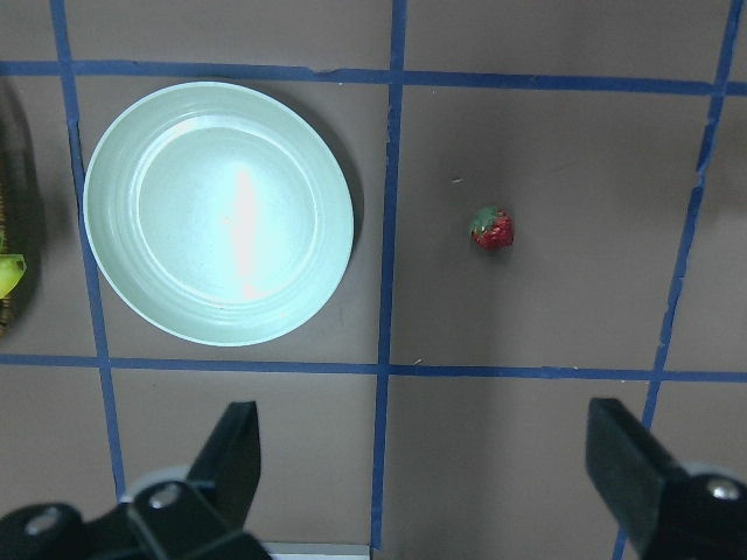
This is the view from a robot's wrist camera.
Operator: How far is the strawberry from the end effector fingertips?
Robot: I estimate 27 centimetres.
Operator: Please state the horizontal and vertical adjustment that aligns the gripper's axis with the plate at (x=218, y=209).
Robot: Translate 14 centimetres left and 4 centimetres up.
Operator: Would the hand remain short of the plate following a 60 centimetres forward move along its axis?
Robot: no
